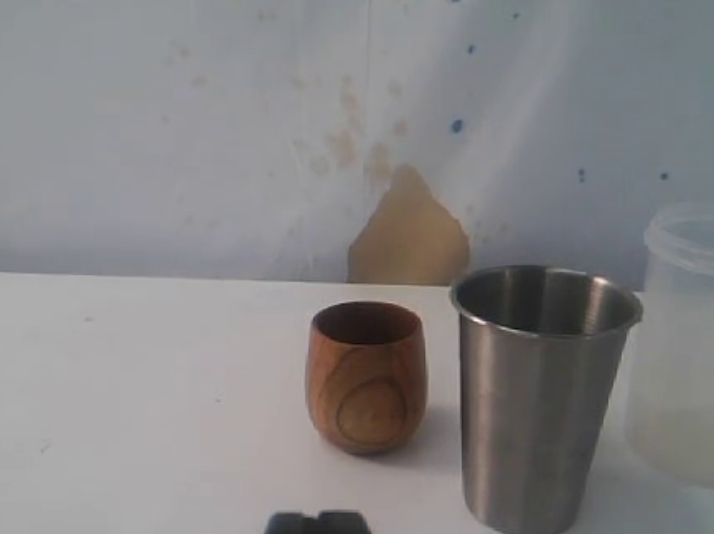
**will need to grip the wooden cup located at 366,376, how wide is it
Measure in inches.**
Maybe 2.8 in.

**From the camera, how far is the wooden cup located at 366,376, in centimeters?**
Around 45.9 cm.

